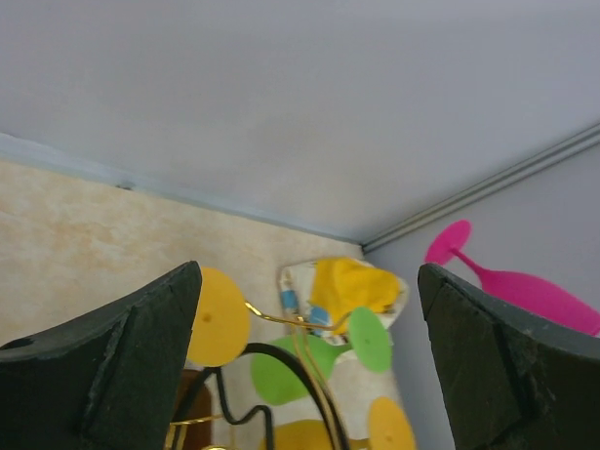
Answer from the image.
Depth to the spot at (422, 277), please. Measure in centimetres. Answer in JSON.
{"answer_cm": 14.1}

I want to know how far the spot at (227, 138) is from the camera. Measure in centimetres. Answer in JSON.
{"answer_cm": 57.3}

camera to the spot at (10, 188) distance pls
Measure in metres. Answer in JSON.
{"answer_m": 0.469}

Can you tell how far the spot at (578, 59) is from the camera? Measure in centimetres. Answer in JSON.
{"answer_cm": 54.3}

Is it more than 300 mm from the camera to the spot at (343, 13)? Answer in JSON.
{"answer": true}

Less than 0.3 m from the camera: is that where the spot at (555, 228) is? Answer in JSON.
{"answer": false}

